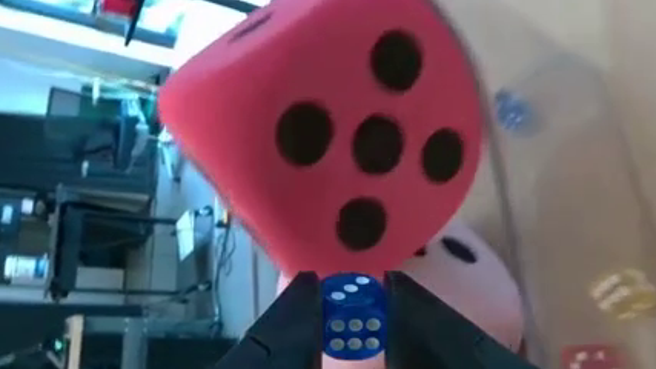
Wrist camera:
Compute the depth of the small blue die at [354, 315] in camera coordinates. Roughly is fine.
4 in
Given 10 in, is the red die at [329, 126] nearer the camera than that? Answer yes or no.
yes
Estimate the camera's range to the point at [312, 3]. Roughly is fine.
5 in
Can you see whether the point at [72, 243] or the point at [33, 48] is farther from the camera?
the point at [33, 48]
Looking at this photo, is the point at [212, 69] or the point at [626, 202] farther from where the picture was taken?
the point at [626, 202]
